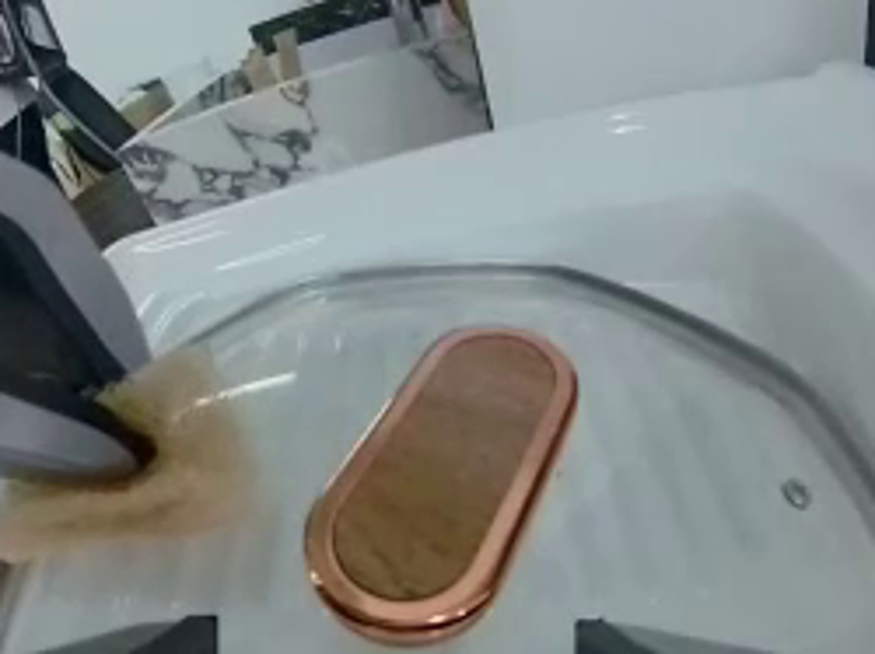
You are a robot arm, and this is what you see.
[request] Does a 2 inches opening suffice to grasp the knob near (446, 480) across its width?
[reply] Yes
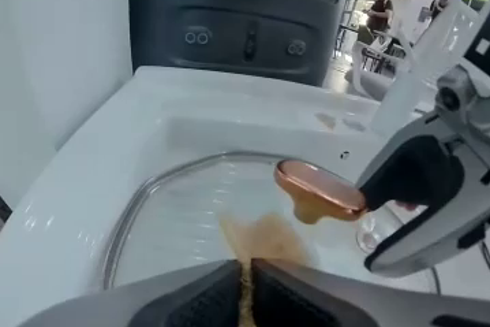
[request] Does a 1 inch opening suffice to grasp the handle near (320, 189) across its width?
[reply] No
